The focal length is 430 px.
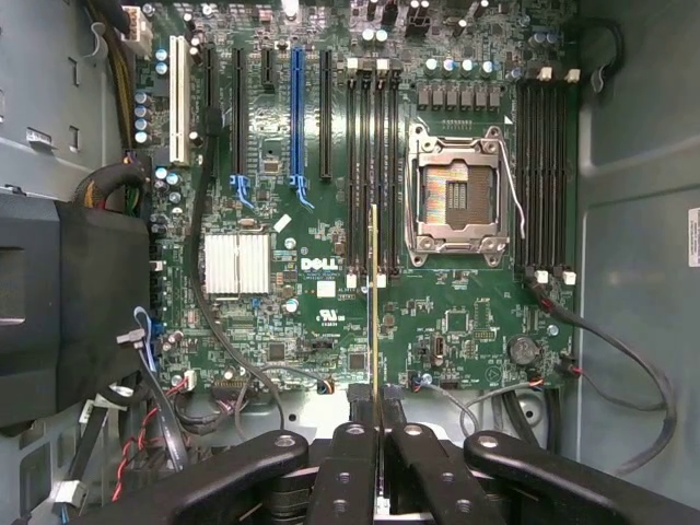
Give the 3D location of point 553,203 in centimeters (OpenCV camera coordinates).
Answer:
(15.1, -4.7, 31.6)

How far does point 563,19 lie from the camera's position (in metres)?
0.317

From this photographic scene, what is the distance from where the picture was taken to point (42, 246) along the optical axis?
0.612 ft

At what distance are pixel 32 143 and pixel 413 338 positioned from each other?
0.258m

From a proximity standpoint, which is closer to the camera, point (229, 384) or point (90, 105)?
point (90, 105)

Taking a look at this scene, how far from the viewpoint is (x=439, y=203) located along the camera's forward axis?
31.3cm

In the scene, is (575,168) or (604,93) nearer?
(604,93)

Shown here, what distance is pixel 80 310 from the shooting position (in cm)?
20.8

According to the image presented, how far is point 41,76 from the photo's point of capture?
21.8cm

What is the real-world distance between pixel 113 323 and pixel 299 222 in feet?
0.448

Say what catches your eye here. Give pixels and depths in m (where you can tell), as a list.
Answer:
- ram (375, 305)
- socket (459, 202): 0.314 m
- motherboard (318, 318): 0.315 m

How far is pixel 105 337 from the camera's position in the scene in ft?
0.757

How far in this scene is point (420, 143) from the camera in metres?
0.311

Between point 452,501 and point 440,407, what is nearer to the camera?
point 452,501

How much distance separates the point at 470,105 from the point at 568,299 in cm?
16.1

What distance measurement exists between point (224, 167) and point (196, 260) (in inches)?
2.74

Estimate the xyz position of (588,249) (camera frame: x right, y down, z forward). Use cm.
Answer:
(17.4, -1.3, 31.0)

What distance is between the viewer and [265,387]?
31.7 cm
